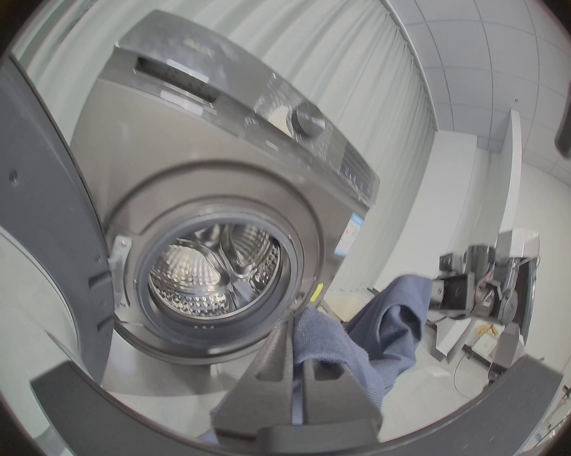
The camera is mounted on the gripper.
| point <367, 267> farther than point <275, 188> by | 1.6 m |
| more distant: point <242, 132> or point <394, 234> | point <394, 234> |
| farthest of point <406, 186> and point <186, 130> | point <406, 186> |
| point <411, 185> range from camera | 1.8 m |
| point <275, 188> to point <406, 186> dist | 2.1 m |
